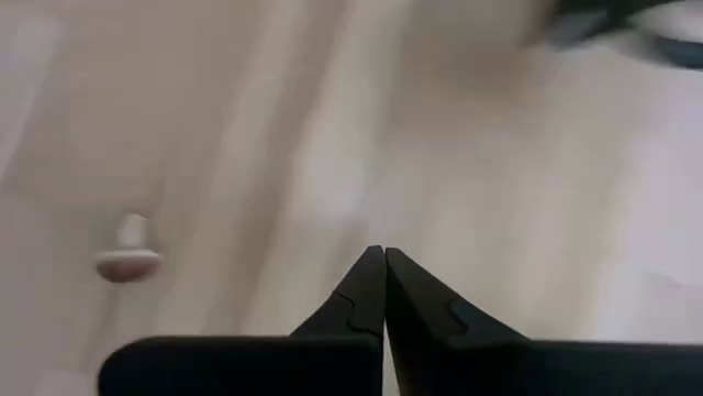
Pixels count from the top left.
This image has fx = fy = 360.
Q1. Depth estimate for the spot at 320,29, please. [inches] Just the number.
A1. 8.5

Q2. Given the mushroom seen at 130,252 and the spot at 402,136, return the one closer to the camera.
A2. mushroom seen at 130,252

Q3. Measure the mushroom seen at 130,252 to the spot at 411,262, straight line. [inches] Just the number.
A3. 6.1

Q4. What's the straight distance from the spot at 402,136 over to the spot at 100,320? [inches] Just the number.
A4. 7.9

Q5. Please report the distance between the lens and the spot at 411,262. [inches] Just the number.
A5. 3.6

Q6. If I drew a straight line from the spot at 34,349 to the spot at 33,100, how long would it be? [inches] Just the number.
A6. 5.1

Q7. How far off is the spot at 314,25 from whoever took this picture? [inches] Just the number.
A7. 8.4

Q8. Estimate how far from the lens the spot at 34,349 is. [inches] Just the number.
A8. 7.2

